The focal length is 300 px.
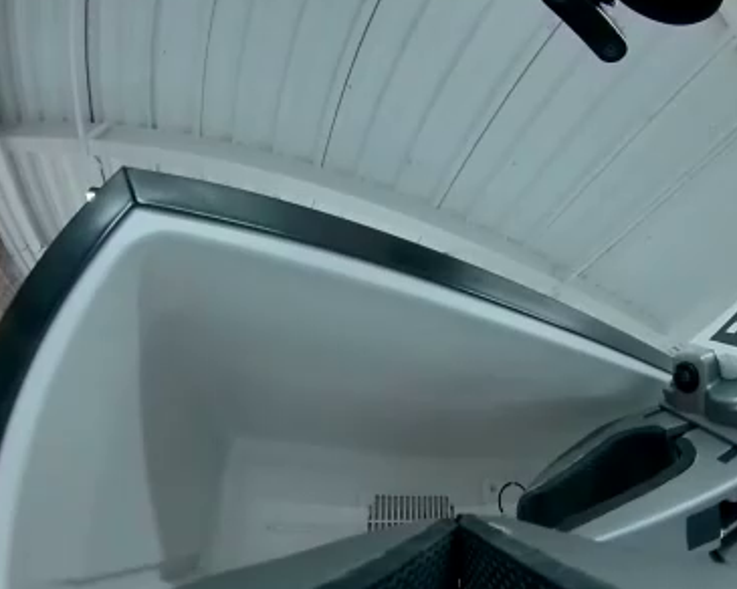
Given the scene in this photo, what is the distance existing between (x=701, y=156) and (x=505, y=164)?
4.065 feet

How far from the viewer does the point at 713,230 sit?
1406mm

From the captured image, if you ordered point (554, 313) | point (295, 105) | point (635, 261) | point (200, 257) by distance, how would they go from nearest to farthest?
1. point (200, 257)
2. point (554, 313)
3. point (295, 105)
4. point (635, 261)

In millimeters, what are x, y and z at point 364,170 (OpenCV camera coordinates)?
(-39, -691, 1742)

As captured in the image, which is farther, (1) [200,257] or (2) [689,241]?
(2) [689,241]

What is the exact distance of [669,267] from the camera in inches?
69.05

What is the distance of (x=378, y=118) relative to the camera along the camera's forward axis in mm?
1523

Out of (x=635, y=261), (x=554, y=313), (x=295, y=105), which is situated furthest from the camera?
(x=635, y=261)

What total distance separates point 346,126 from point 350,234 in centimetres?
168.2

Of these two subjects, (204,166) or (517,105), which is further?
(204,166)

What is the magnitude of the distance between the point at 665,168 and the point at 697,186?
0.32 metres

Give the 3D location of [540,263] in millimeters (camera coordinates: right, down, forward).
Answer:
(1163, -265, 1927)

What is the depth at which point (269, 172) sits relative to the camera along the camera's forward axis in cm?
159.9

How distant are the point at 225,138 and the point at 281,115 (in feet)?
1.13

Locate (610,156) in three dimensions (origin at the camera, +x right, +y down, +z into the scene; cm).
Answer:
(127.6, -87.1, 136.9)

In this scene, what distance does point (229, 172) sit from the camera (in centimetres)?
160.3

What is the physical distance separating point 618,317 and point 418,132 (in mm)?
2153

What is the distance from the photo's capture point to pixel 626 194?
1.49 metres

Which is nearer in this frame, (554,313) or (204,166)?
(554,313)

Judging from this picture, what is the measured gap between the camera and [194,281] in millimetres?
112

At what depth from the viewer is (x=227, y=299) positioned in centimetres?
11.9

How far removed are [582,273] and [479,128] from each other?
4.508ft

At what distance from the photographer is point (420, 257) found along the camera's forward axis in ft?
0.40
